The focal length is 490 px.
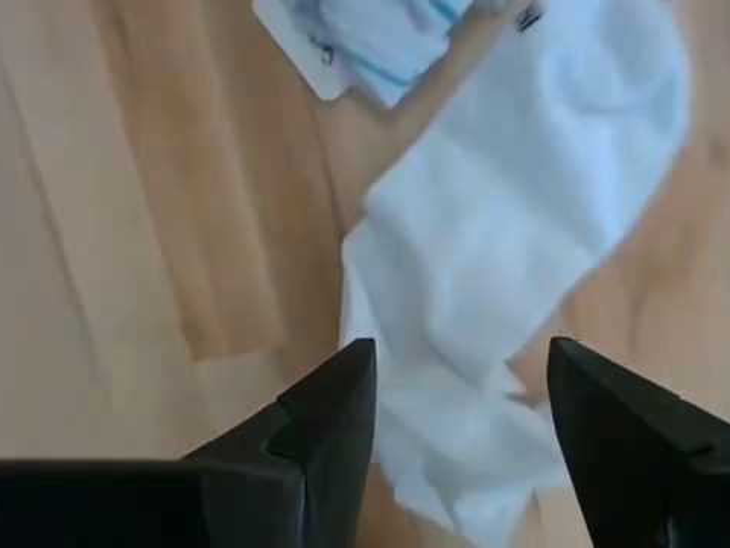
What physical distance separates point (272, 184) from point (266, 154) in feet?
0.041

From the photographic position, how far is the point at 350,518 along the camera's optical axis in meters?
0.084

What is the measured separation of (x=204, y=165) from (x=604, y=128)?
0.158 metres

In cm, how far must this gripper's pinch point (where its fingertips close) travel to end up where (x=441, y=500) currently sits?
9.6

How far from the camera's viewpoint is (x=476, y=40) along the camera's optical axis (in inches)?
7.25

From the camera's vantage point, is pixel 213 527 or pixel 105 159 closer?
pixel 213 527

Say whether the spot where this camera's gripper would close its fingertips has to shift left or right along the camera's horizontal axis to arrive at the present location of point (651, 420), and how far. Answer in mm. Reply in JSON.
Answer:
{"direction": "right", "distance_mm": 19}

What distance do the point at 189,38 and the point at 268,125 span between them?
4.7 cm

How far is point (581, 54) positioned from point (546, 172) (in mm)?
42

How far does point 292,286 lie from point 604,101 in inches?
5.52

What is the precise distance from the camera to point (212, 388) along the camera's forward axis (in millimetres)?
226

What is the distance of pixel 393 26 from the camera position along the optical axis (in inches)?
6.28

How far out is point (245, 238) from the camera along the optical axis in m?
0.213

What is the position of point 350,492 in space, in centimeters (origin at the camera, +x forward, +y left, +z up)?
(8.3, 0.2, -3.6)

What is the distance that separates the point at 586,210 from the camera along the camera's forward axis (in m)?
0.179

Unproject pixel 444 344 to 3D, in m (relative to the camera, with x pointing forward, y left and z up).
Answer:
(0.181, -0.030, -0.026)

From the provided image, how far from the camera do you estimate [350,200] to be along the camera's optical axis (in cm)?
20.2

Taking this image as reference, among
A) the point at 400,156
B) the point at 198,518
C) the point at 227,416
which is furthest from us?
the point at 227,416

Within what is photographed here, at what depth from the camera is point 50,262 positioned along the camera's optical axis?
0.756ft

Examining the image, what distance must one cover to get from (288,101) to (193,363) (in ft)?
0.394

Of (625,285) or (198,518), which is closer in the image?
(198,518)

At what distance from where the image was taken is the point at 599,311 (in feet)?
0.625

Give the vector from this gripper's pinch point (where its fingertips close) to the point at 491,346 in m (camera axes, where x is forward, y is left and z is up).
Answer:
(0.071, -0.027, -0.008)

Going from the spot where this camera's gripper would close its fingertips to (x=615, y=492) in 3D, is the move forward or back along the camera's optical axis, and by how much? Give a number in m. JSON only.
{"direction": "back", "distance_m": 0.036}

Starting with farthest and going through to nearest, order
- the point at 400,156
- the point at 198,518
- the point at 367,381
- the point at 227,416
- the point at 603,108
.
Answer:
the point at 227,416
the point at 400,156
the point at 603,108
the point at 367,381
the point at 198,518

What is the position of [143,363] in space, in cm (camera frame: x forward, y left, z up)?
(23.0, 9.9, -4.0)

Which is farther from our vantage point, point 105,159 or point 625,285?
point 105,159
